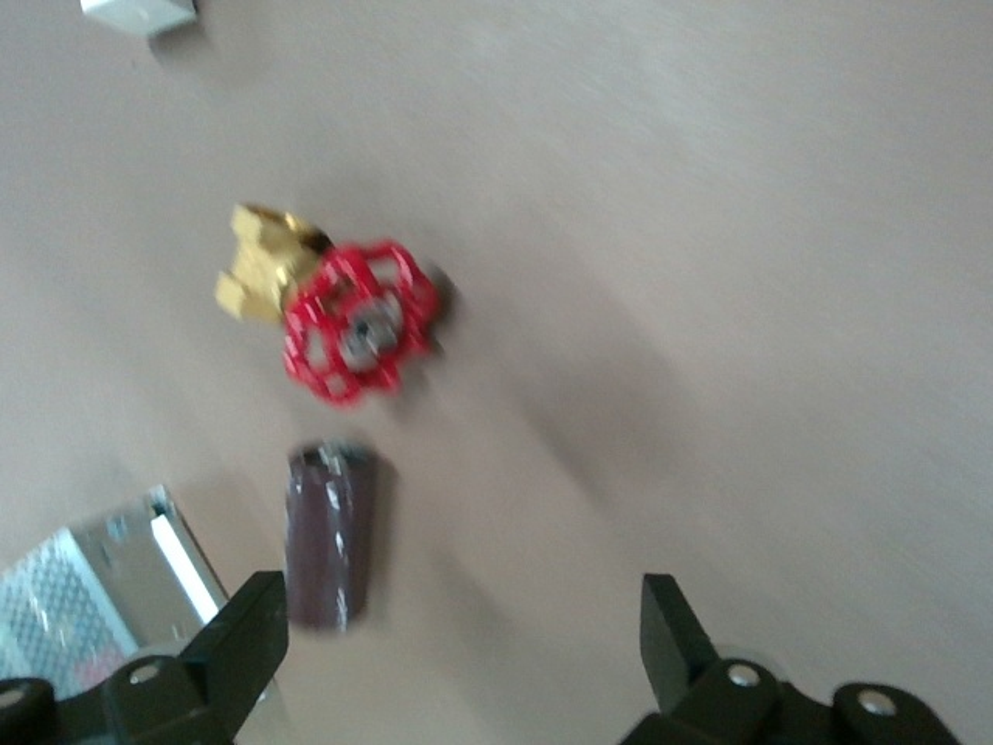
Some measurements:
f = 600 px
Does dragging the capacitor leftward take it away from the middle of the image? yes
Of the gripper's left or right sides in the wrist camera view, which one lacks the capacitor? right
